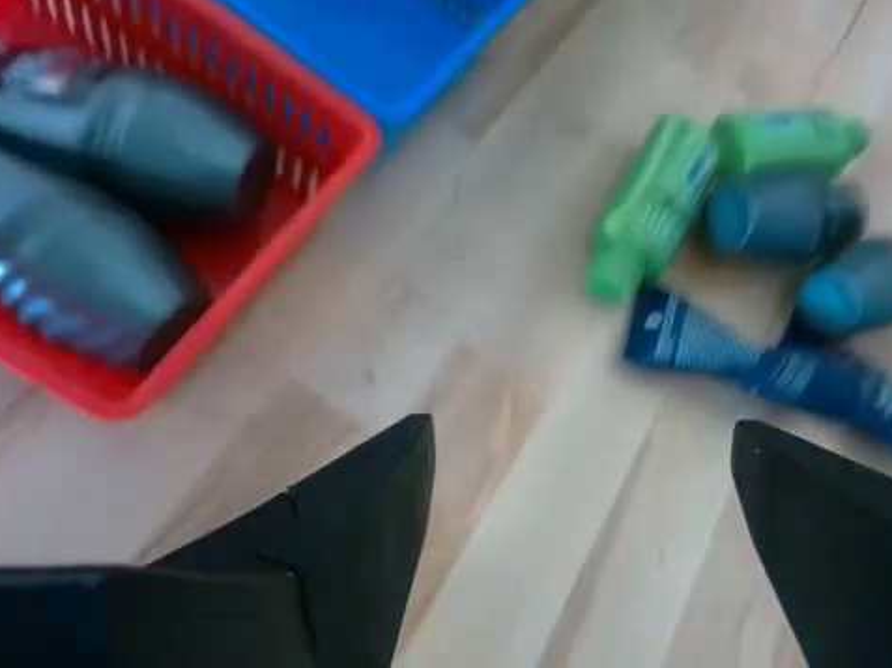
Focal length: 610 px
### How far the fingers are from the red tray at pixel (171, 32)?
I'd put it at 19.1 cm.

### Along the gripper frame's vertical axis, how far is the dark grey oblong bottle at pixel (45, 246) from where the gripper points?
It's 2.4 cm up in the gripper's frame.

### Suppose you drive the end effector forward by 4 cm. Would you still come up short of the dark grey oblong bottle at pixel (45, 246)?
yep

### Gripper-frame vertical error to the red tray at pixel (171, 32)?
You'd move 8.2 cm up.

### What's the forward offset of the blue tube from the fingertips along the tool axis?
14.4 cm.

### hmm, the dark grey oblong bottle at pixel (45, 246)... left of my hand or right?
I'd say left.

